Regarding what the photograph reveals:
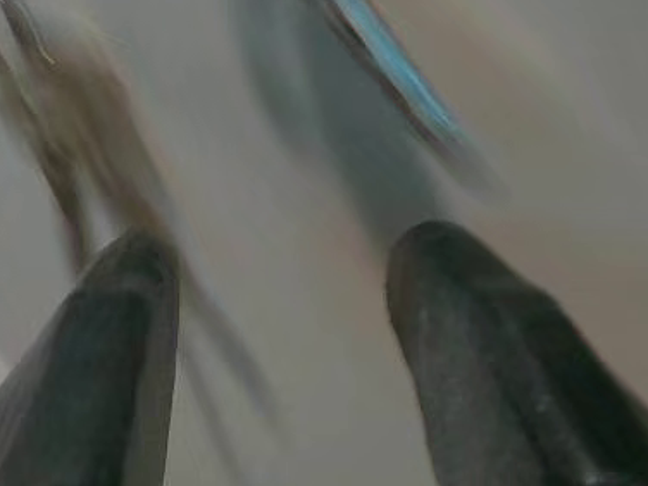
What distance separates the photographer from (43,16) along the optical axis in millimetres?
130

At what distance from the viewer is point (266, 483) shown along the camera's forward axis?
0.545ft

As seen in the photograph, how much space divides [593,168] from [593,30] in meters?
0.017

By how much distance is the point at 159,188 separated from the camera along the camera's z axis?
0.137m

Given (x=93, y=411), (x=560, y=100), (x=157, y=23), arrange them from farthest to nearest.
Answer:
(x=157, y=23) > (x=560, y=100) > (x=93, y=411)

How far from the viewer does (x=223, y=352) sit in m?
0.150

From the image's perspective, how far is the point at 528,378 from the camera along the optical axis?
0.069 meters

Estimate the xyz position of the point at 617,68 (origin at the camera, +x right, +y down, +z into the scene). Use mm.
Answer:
(35, -21, 86)

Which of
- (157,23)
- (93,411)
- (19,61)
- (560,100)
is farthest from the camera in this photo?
(19,61)

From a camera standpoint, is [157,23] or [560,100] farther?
[157,23]

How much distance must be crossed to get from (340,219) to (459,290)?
0.037 metres

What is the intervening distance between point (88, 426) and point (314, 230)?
0.223ft

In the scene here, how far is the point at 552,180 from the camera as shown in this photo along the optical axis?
0.094m

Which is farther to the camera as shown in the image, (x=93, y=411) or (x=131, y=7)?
(x=131, y=7)

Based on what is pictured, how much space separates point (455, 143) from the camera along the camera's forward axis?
0.326ft

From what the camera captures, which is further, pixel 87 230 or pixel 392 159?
pixel 87 230

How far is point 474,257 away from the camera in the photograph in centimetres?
9.2

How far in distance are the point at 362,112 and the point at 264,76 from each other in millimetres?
18

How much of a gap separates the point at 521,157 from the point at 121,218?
0.086 meters

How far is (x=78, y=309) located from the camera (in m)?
0.071

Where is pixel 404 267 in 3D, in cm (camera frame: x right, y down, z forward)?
(1.1, 0.4, 10.4)

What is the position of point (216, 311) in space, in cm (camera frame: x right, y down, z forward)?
(-2.3, 1.4, 14.5)
